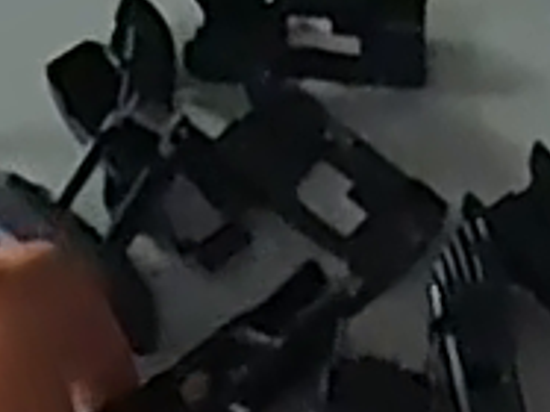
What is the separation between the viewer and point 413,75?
0.379 m

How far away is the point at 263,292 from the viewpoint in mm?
350

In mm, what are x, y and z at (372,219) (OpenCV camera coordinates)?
(21, 3, 361)

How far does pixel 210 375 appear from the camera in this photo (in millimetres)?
339

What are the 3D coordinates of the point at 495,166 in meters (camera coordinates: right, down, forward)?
(0.048, -0.009, 0.366)

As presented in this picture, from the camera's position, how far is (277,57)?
1.238ft

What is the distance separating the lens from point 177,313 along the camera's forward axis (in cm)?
35.0

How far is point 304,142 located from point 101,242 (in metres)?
0.052

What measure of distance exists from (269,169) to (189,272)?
0.030 meters

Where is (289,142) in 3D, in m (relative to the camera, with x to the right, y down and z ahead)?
(0.003, -0.014, 0.369)

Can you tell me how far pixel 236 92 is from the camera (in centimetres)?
37.3

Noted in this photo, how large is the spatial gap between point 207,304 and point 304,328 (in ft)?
0.085

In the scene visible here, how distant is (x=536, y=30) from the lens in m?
0.380

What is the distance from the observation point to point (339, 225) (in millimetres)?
361

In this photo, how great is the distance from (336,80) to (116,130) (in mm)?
54

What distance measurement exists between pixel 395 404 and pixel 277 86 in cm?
8.0

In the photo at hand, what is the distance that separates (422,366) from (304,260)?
34 mm

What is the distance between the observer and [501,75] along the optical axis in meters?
0.377
